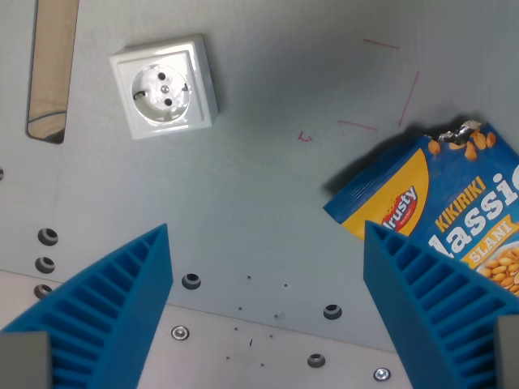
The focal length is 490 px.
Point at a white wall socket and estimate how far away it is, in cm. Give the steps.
Pixel: (165, 83)
Endpoints: (120, 96), (211, 79)
Size in the image = √((211 - 120)² + (96 - 79)²) = 93 px
True size ≈ 6.8 cm
Distance from the camera = focal length · true size / size in the image = 490 · 6.8 / 93 = 35.8 cm
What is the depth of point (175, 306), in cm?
48.4
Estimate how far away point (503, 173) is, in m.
0.39
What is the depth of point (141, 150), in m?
0.42
